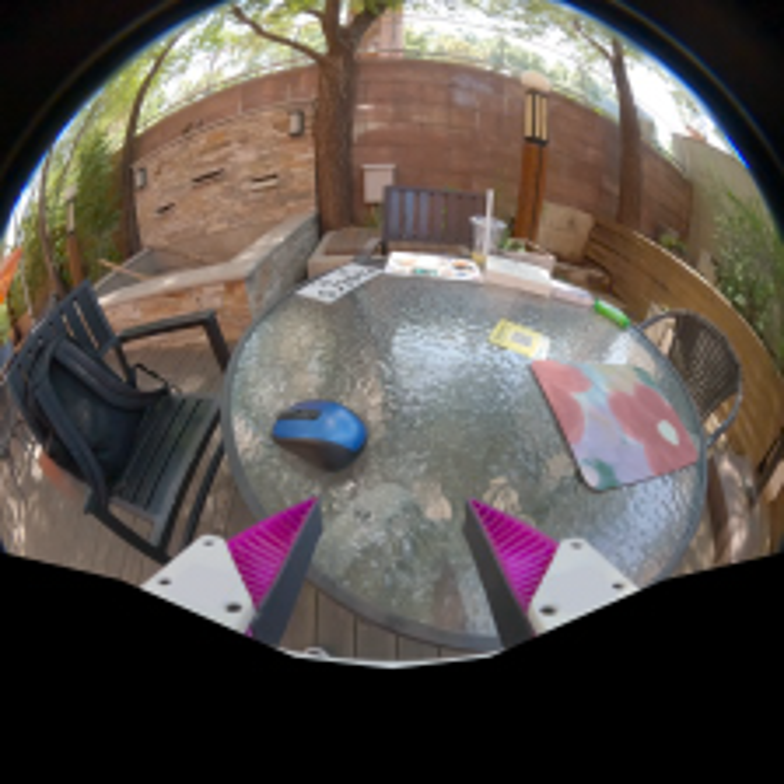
Quick check: width of the mouse? Roughly is fine. About 57 millimetres.
Is it the mouse or the wooden deck that's closer to the camera? The mouse.
